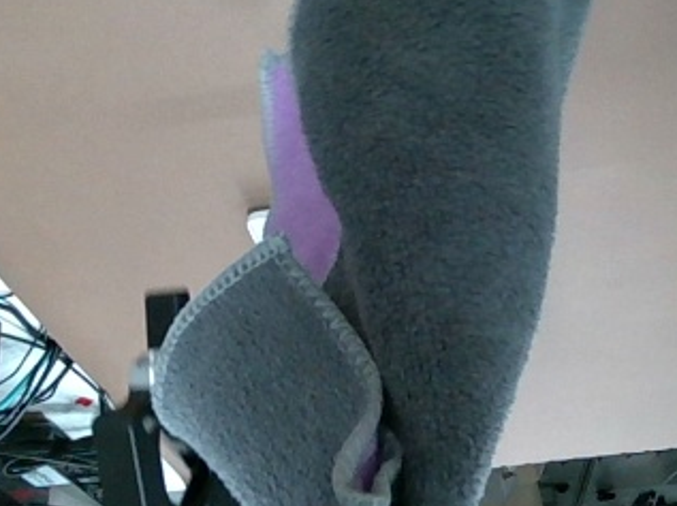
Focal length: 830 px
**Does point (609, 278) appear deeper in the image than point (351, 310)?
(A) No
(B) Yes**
(B)

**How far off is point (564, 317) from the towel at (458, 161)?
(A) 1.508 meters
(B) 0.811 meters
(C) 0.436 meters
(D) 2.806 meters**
(B)

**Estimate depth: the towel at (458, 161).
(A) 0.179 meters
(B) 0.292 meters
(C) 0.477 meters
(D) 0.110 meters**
(A)

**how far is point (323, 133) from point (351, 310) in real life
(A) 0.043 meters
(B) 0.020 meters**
(A)

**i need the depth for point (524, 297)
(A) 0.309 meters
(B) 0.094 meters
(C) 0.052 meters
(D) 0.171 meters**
(D)

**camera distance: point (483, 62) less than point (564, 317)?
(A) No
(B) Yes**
(B)

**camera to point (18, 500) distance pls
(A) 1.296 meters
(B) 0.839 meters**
(A)

